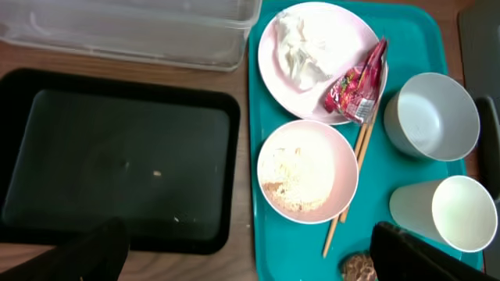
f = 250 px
1. how far ahead along the gripper direction is the small white cup seen at (443, 209)
(a) 9.1 centimetres
(b) 14.5 centimetres
(b)
2. Say whether the teal tray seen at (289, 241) is less than 17 centimetres from the pincer tips.
(a) No
(b) Yes
(a)
3. left or right of the jaws: the small white cup seen at (443, 209)
(a) right
(b) left
(a)
4. Find the left/right offset of the small pinkish-white bowl seen at (295, 129) relative to the tips of the gripper.
(a) 5.5 centimetres to the left
(b) 5.5 centimetres to the right
(b)
5. Along the approach direction, how far is the small pinkish-white bowl seen at (295, 129) past the fingertips?
(a) 21.6 centimetres
(b) 4.9 centimetres
(c) 10.3 centimetres
(a)
